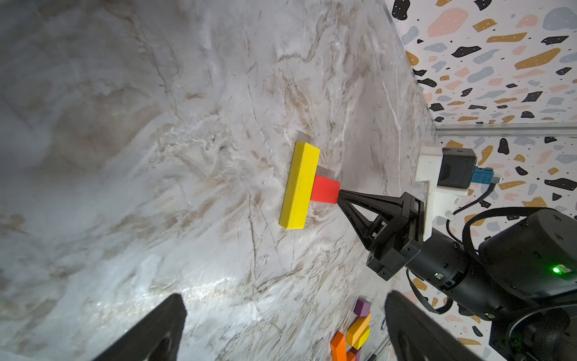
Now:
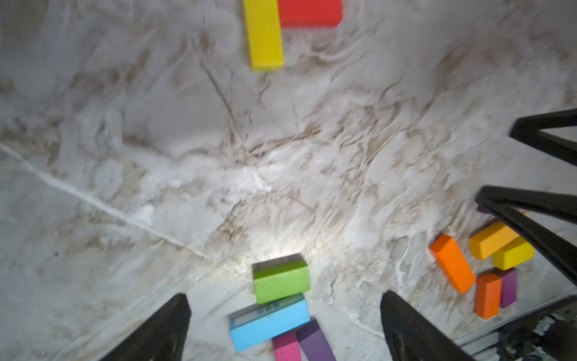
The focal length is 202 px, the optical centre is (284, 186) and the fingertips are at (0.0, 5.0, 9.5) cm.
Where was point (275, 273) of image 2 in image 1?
out of view
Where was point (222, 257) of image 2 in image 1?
out of view
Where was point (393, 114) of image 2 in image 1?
[336, 255]
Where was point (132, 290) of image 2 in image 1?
out of view
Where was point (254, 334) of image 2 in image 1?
out of view
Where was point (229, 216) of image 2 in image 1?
[222, 352]
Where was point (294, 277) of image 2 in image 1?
out of view
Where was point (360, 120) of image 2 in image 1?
[322, 260]
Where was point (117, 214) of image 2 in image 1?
out of view
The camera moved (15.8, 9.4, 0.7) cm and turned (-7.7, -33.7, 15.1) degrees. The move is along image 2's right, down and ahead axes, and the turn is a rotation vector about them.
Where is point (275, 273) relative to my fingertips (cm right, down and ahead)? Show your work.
Match in image 1: out of view, so can't triangulate
Depth by eye ~ 21.3 cm
Right of the camera ~ -0.9 cm
Down from the camera ~ 8.5 cm
From the fingertips = (right, down, depth) - fingertips = (-0.9, 8.5, 21.3) - (0.0, 5.0, 9.5) = (-0.9, 3.5, 11.8) cm
Would closing now pinch that exact spot? no
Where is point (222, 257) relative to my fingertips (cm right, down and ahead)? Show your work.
Match in image 1: out of view, so can't triangulate
Depth by eye ~ 21.1 cm
Right of the camera ~ -6.5 cm
Down from the camera ~ 6.9 cm
From the fingertips = (right, down, depth) - fingertips = (-6.5, 6.9, 21.1) - (0.0, 5.0, 9.5) = (-6.5, 1.9, 11.6) cm
Would closing now pinch that exact spot? no
